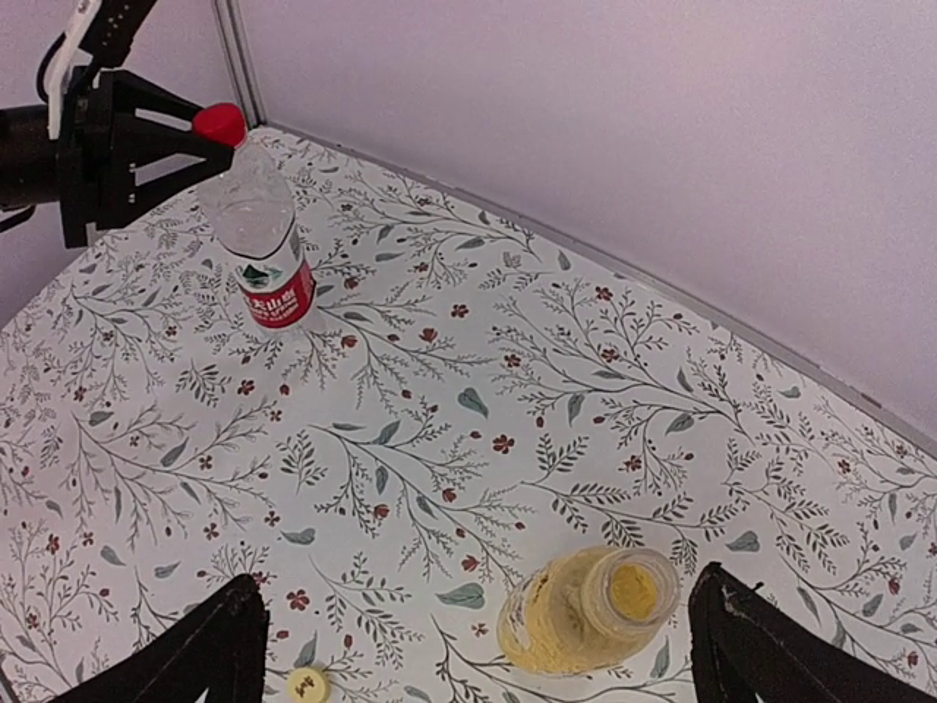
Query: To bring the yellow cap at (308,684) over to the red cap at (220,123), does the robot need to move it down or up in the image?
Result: Up
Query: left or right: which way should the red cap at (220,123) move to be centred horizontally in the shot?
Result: Right
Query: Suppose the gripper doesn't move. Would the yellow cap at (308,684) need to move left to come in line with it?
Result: No
